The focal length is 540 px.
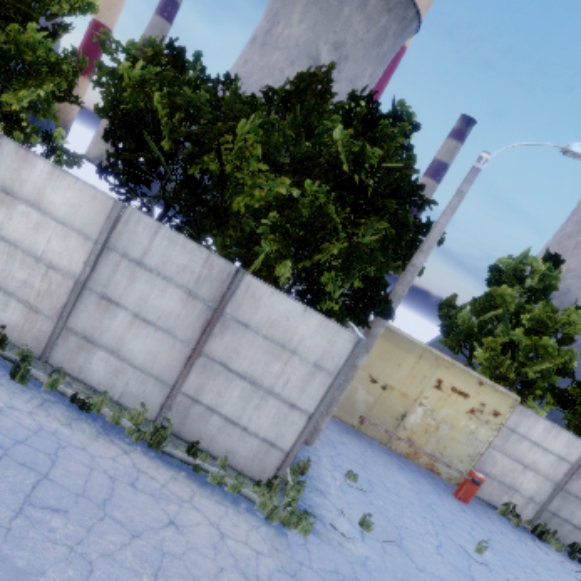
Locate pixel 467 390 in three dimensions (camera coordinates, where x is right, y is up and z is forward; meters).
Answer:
(6.20, -3.67, 19.70)

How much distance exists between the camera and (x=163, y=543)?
7.37 meters

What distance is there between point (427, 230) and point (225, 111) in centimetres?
814

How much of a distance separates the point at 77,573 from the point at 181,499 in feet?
9.55

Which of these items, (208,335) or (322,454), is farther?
(322,454)

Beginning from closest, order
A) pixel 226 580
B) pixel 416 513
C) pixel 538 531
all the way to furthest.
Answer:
pixel 226 580, pixel 416 513, pixel 538 531

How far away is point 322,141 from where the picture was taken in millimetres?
13619

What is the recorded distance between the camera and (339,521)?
11.3 m

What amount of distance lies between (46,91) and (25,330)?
5.63 m

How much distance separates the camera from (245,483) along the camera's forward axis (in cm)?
1004

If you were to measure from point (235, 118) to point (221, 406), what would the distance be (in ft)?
28.2

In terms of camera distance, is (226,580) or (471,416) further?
(471,416)

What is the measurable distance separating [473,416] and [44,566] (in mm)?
16920

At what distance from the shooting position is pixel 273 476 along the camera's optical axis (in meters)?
10.6

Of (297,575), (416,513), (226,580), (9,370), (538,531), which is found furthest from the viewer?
(538,531)

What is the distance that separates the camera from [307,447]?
1487 cm

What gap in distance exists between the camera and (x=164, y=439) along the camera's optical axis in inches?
385

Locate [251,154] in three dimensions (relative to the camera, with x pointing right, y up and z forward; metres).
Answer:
(-1.01, 3.23, 13.39)

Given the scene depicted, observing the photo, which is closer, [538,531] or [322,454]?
[322,454]

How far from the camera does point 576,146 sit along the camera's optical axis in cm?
1453

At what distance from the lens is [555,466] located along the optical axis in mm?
19960

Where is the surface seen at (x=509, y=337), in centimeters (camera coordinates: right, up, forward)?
(1132, -264, 2963)

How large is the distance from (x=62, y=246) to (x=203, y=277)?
2907 mm
